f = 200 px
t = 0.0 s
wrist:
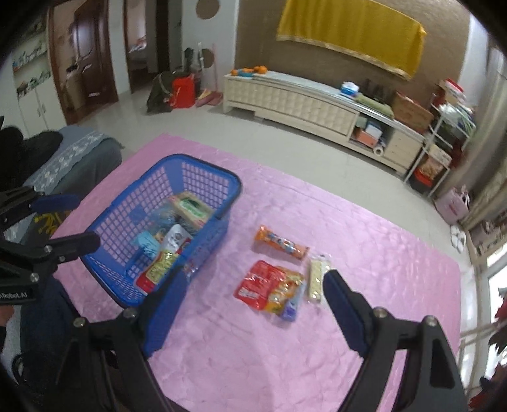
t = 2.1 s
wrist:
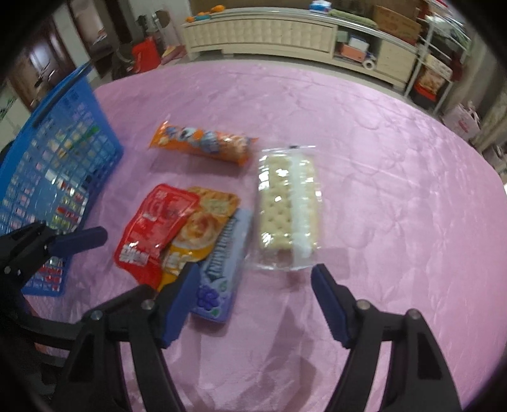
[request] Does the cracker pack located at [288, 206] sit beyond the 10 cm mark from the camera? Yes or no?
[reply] Yes
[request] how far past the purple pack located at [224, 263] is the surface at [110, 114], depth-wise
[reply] ~13.1 cm
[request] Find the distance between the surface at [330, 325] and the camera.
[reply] ~7.8 cm
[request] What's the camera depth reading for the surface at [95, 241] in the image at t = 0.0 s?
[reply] ~11.6 cm
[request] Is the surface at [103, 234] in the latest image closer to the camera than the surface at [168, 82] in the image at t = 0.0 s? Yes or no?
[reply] Yes
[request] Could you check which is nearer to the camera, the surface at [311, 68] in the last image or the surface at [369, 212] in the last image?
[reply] The surface at [369, 212] in the last image
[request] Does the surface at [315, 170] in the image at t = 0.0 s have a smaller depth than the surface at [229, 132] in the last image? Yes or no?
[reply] No
